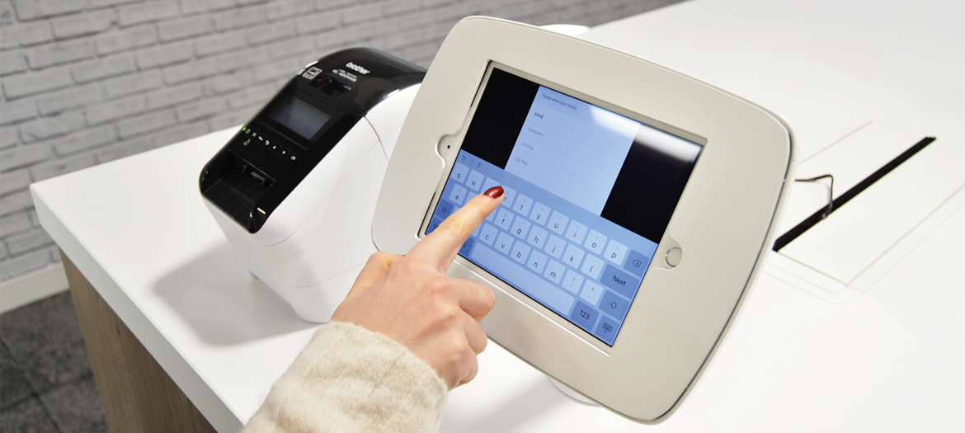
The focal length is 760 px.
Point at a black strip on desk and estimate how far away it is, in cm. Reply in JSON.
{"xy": [850, 193], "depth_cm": 81.8}
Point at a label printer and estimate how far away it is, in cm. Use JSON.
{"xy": [312, 176], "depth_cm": 58.5}
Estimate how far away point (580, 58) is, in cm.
51.1
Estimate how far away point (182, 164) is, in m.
0.833
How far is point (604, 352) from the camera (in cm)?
49.1
